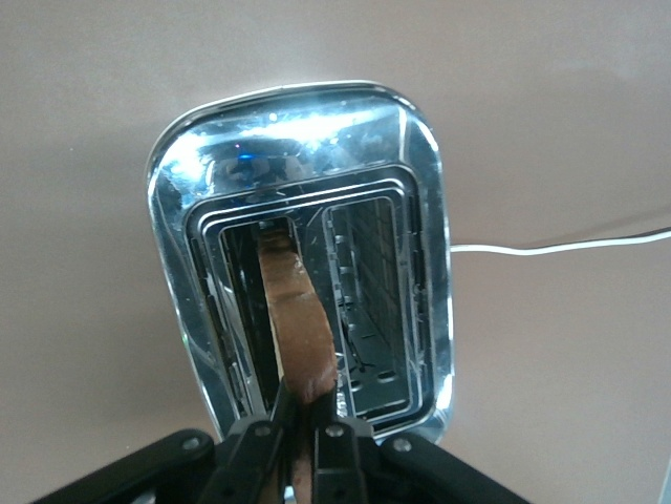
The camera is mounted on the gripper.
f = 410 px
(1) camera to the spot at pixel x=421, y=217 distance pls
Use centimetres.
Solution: 21.9 centimetres.
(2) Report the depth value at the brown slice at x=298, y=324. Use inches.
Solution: 5.8 inches.
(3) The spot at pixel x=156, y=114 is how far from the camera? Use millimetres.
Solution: 336 millimetres.
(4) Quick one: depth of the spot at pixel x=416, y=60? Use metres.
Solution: 0.368 metres.
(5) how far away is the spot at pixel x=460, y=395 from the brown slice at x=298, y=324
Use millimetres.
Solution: 429 millimetres.
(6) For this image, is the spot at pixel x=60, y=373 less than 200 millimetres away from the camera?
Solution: No.
